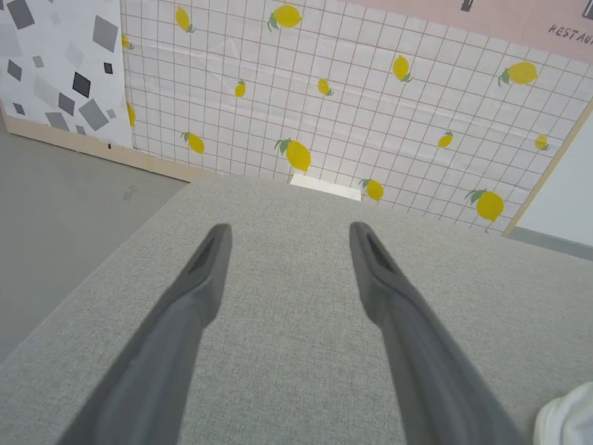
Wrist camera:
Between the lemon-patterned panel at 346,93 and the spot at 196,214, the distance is 58.9 cm.
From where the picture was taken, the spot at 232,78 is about 79.3 cm away.
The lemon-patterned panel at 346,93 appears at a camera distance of 77.2 cm.
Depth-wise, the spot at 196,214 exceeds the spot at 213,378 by 14.5 cm.
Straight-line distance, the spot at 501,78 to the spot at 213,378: 85.1 cm.
